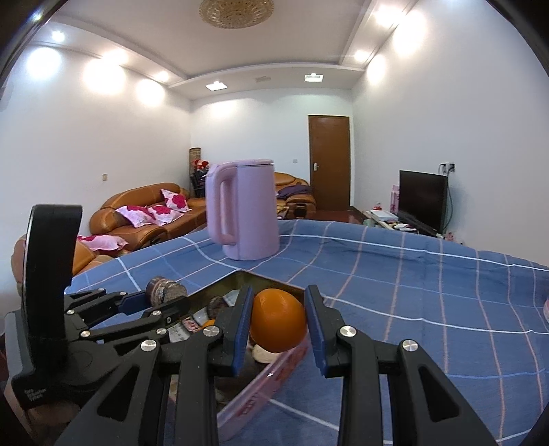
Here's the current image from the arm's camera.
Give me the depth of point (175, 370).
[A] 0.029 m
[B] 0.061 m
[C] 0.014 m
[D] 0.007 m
[B] 0.061 m
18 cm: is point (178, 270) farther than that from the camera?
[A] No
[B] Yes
[B] Yes
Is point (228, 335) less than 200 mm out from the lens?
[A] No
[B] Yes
[B] Yes
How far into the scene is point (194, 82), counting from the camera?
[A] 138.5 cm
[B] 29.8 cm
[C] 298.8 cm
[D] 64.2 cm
[C] 298.8 cm
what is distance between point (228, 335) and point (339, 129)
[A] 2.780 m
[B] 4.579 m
[B] 4.579 m
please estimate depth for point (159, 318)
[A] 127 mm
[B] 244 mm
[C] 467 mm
[A] 127 mm
